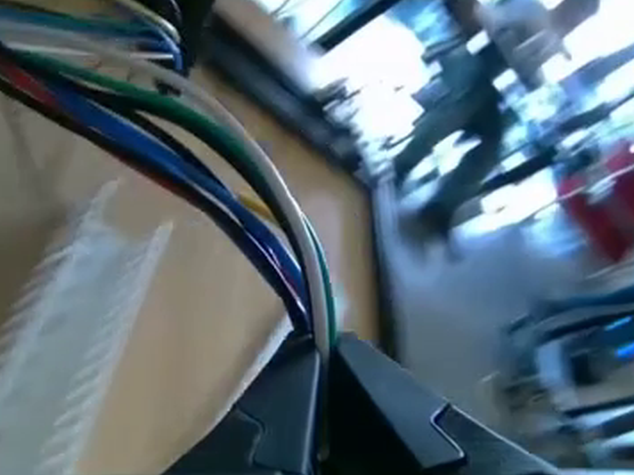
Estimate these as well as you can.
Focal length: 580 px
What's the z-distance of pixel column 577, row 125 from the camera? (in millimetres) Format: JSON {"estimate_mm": 3193}
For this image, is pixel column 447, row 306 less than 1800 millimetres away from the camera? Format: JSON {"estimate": false}
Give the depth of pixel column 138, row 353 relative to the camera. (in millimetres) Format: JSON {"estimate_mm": 375}
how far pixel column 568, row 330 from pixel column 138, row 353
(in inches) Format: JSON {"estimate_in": 147.7}
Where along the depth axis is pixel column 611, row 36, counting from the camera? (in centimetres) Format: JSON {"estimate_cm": 332.6}
